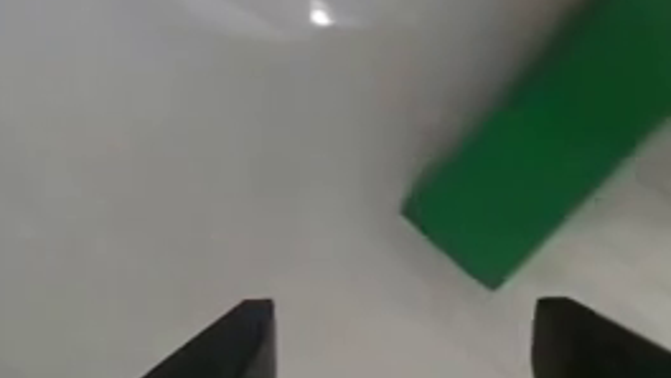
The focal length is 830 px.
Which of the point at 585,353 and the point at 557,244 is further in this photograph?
the point at 557,244

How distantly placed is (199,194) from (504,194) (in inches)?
2.62

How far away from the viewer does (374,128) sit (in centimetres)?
16.9

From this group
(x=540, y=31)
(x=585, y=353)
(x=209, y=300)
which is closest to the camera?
(x=585, y=353)

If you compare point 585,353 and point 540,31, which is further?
point 540,31

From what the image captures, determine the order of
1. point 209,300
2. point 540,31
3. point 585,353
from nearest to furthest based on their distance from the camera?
1. point 585,353
2. point 540,31
3. point 209,300

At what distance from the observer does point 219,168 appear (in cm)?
17.8

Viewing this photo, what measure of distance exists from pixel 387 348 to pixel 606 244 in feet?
0.168

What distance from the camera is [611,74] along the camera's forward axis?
0.478 feet

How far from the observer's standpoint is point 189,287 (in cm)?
18.6

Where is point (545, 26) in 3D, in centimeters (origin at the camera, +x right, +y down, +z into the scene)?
(4.0, -3.1, 15.8)

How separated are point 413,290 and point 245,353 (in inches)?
3.64

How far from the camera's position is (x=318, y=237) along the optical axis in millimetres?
177

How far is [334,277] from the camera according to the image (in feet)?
0.587

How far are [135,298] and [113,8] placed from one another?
65 mm

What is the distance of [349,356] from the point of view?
0.182 meters

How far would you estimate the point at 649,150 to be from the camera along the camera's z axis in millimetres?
159

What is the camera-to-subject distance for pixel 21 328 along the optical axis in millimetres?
198

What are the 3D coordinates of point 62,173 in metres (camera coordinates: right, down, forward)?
(-0.061, -0.003, 0.186)

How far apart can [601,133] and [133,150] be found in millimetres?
97

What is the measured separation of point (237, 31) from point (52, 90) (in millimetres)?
45

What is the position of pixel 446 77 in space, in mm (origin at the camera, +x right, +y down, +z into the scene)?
(22, -22, 164)
